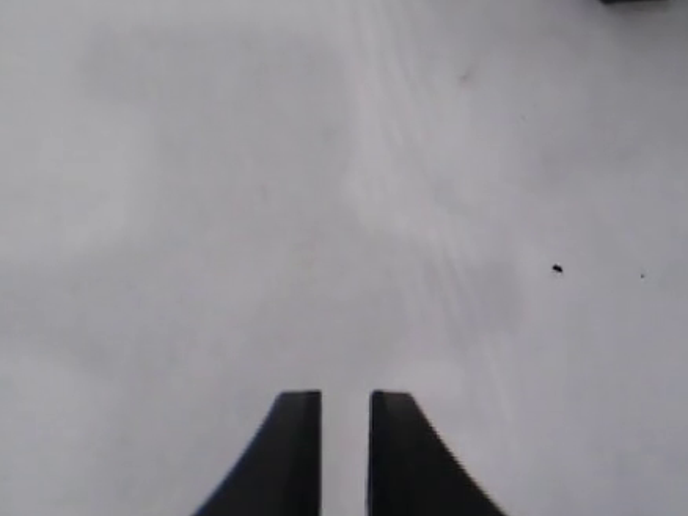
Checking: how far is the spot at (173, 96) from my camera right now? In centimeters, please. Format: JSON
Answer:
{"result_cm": 28.0}
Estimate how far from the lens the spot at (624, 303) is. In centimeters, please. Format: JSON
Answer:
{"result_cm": 28.9}
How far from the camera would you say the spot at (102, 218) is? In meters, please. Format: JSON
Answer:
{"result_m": 0.266}
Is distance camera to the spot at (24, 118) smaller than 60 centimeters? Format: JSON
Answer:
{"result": true}
